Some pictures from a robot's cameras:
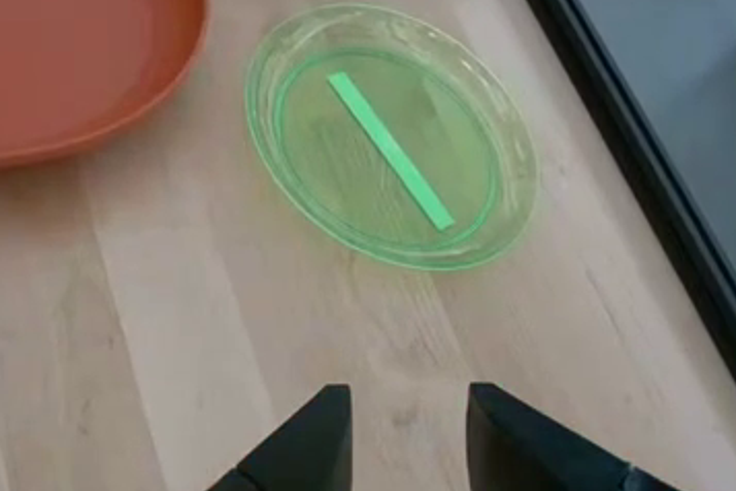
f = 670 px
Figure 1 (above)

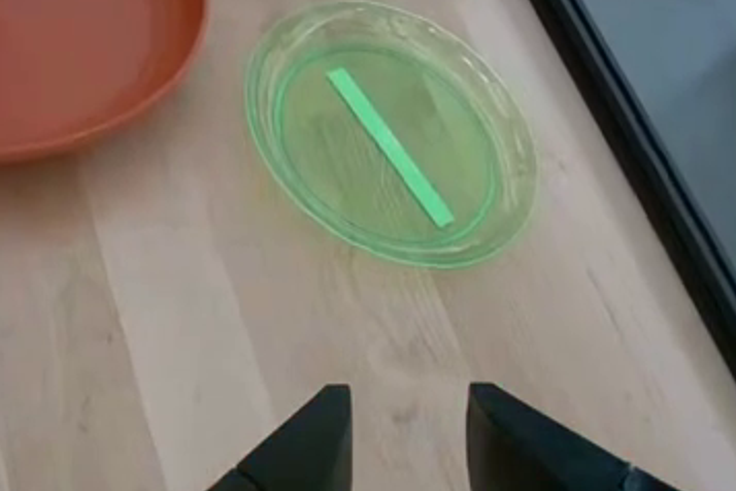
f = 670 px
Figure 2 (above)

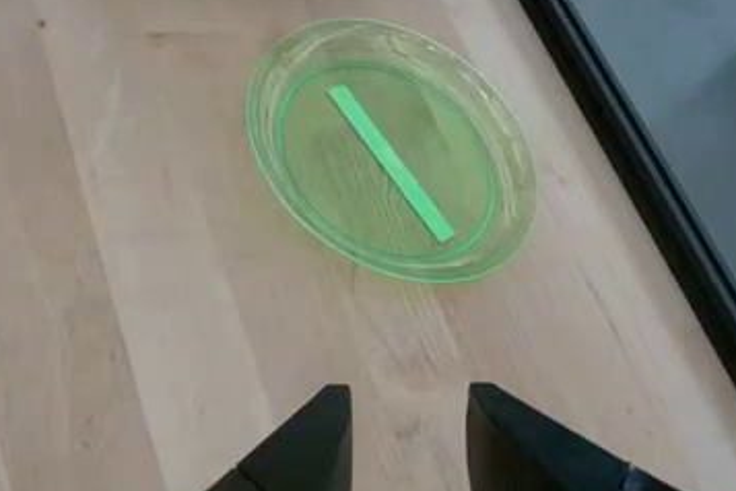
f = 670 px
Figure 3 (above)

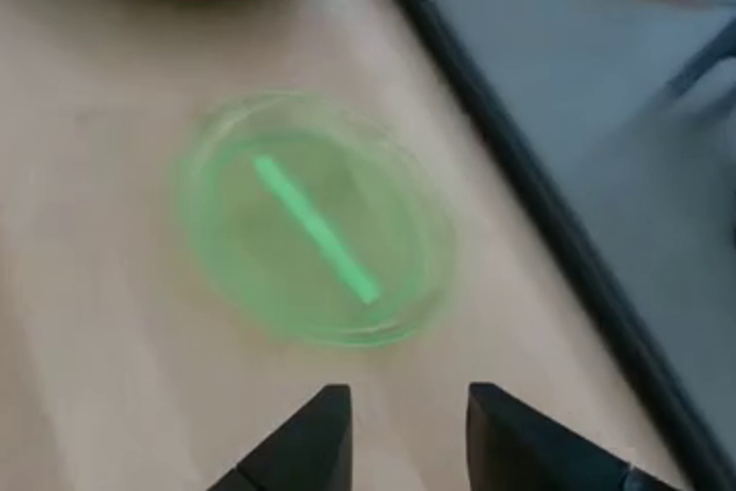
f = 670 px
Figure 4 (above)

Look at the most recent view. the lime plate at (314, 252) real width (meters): 0.152
